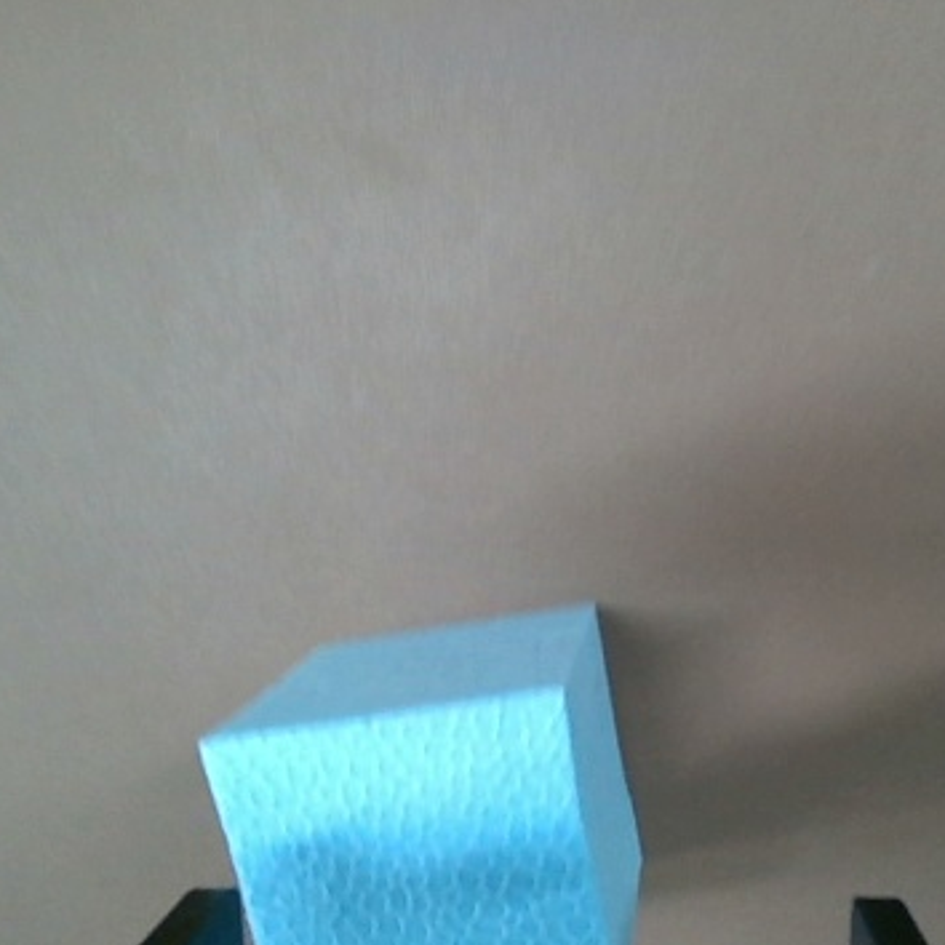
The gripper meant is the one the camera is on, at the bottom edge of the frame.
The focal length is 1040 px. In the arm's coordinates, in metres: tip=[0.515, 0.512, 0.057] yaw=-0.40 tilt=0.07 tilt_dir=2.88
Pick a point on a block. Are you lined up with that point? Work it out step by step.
Block: at (431, 868)
Where the gripper would land: (555, 916)
Offset right in the picture: about -0.018 m
Offset up in the picture: about 0.011 m
Picture right, in the arm's axes = (cos(yaw), sin(yaw)) = (cos(-0.40), sin(-0.40)) = (0.921, -0.389)
Picture up, in the arm's axes = (-sin(yaw), cos(yaw)) = (0.389, 0.921)
Move = offset right * picture right + offset up * picture up = -0.018 * (0.921, -0.389) + 0.011 * (0.389, 0.921) = (-0.012, 0.017) m
New position = tip + move = (0.515, 0.512) + (-0.012, 0.017) = (0.503, 0.529) m
Length of the move = sqrt((-0.012)^2 + 0.017^2) = 0.021 m
Lined up (within 0.02 m)? 0.021 >= 0.02, so no
